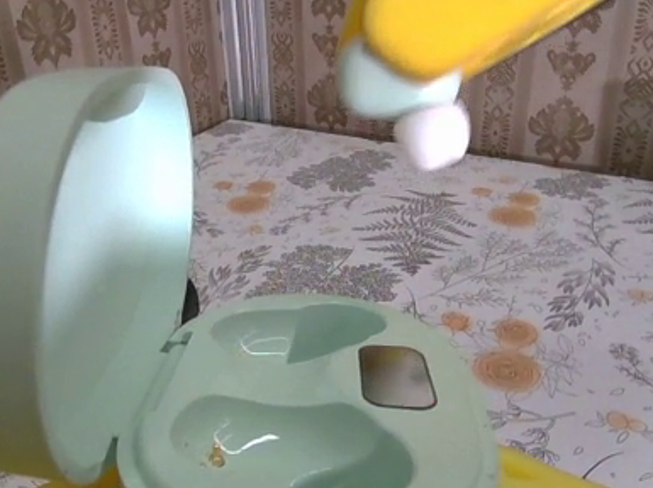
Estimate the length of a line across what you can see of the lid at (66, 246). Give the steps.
True size: about 3.8 cm
Endpoints: (34, 475), (92, 71)
Size in pixels = sqrt((92 - 34)^2 + (475 - 71)^2) = 408 px
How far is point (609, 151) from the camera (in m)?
0.697
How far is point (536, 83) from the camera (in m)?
0.706
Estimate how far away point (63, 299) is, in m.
0.071
